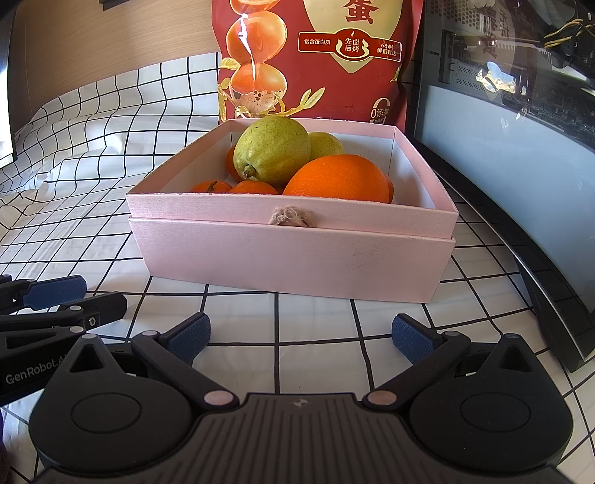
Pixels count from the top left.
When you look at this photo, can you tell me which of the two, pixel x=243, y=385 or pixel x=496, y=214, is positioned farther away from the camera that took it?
pixel x=496, y=214
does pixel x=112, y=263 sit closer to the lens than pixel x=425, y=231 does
nope
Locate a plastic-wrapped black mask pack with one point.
plastic-wrapped black mask pack not found
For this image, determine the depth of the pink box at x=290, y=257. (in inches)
6.2 inches
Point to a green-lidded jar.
green-lidded jar not visible
